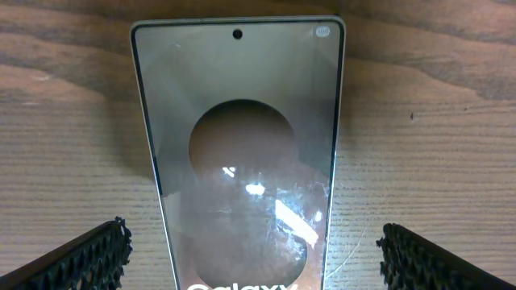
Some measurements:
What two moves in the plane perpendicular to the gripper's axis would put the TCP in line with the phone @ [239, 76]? 0.3 in left and 2.1 in up
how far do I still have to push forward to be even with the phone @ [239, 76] 1.1 in
